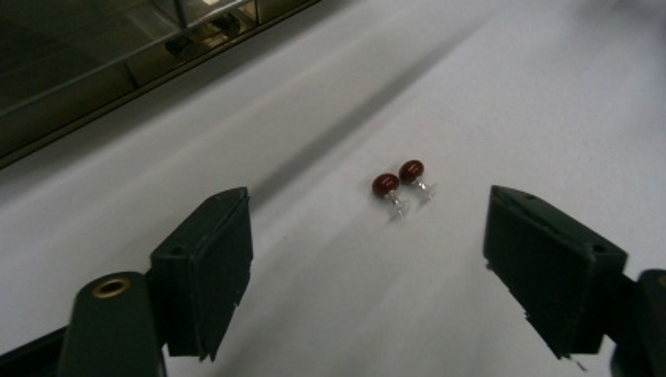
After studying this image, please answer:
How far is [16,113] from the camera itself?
0.413 ft

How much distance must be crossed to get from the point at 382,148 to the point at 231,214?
0.094 metres

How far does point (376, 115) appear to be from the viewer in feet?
0.557

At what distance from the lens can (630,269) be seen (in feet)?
0.453

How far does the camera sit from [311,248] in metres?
0.132

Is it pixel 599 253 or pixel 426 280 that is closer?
pixel 599 253

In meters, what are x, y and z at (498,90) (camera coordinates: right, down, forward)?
(0.091, -0.054, 0.187)

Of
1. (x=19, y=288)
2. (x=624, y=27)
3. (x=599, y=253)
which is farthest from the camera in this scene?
(x=624, y=27)

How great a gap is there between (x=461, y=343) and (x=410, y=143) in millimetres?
88

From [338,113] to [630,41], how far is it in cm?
20.8

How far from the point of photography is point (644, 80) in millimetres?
202

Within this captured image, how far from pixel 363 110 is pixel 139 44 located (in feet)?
0.343

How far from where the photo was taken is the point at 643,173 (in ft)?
0.544

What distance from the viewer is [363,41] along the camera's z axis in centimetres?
19.8

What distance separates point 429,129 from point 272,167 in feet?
0.259

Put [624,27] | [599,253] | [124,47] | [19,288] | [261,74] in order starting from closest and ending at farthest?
[599,253], [19,288], [124,47], [261,74], [624,27]

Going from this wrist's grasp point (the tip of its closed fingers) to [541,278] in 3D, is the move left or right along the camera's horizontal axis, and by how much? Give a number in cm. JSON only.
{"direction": "right", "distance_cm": 3.6}

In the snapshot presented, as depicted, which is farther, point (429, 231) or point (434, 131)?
point (434, 131)

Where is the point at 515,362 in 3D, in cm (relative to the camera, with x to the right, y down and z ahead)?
(6.4, 6.0, 11.8)

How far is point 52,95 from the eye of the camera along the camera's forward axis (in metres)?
0.132

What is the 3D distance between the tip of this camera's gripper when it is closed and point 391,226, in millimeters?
31

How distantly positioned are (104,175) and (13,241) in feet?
0.121

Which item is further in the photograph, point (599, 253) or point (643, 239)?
point (643, 239)

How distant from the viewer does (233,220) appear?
3.24 inches

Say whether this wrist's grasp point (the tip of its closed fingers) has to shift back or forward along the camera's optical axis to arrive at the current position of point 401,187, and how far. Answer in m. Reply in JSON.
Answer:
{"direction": "forward", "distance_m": 0.036}

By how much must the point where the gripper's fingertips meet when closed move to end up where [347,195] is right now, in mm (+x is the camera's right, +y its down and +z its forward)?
(-3, -5, 32)

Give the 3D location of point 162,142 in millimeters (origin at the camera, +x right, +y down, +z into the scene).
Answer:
(-76, -21, 151)
